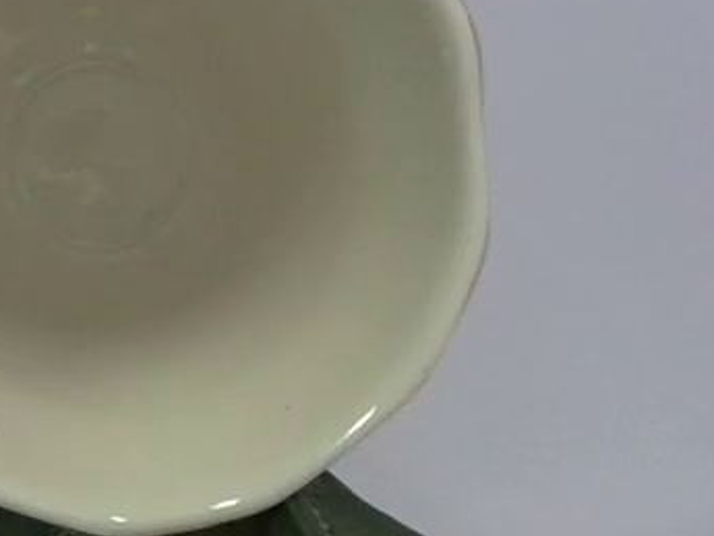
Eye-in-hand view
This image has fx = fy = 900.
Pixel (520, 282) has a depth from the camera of 0.826 meters.
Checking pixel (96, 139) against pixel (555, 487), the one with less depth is pixel (96, 139).
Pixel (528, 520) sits 0.851 meters from the camera.
